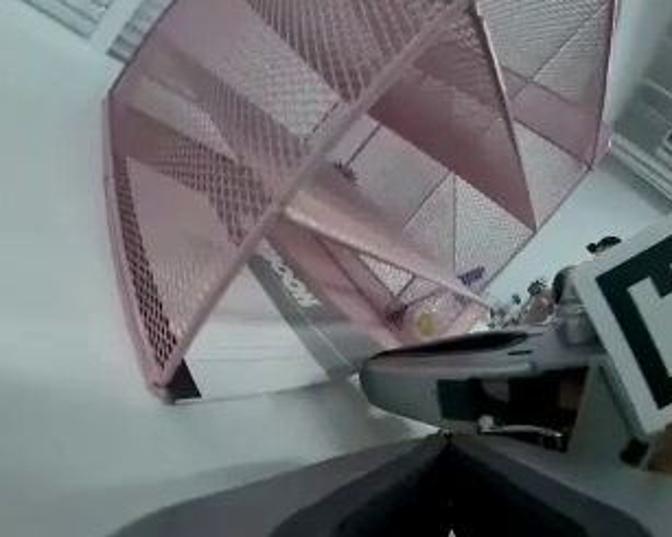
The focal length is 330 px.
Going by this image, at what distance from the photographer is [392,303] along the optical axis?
0.325 meters

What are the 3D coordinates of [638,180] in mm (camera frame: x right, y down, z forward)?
(3016, -942, 2388)

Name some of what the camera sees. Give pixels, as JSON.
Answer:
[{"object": "organizer", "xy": [327, 136]}, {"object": "notebook", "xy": [285, 286]}]

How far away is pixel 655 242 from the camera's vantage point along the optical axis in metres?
0.075

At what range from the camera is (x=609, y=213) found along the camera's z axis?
248.4 centimetres

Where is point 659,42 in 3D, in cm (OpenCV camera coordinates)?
(244.0, -191.3, 149.1)

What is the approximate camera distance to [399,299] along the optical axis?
323mm

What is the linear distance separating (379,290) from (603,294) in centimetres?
25.7

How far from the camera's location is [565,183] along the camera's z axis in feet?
0.759

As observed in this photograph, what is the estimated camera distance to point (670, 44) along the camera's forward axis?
55.84 inches

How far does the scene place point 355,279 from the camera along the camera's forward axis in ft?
1.135

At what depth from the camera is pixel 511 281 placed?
2.802 meters
